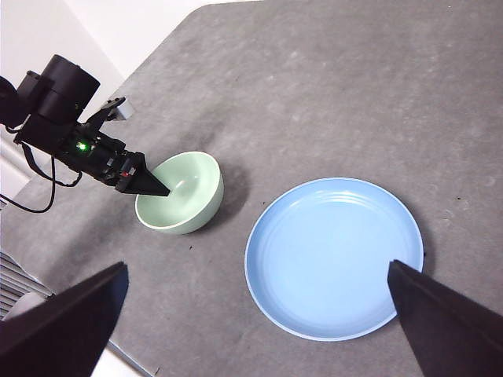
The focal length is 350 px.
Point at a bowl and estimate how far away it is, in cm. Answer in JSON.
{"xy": [185, 192], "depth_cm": 56.7}
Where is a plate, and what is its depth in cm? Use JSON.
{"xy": [334, 254], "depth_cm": 41.6}
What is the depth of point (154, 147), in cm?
67.7
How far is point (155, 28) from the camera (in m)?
1.138
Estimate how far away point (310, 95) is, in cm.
60.4
